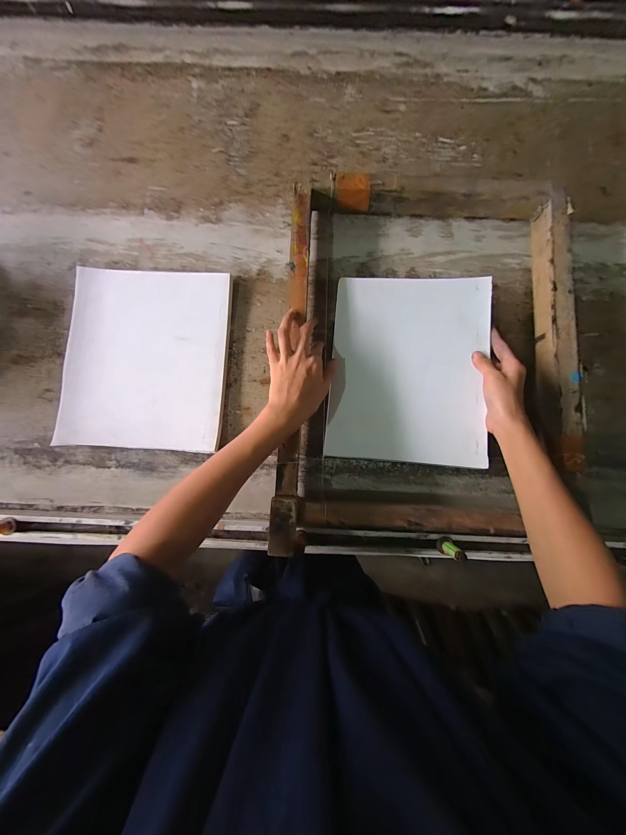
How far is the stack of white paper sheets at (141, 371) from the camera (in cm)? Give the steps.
Opposite edges: (138, 270), (138, 449)
Actual size ≈ 27.0 cm
Size in pixels = 449 - 270 = 179 px
Focal length ≈ 280 px
Depth = focal length * actual size / size in pixels = 280 * 27.0 / 179 = 42.2 cm
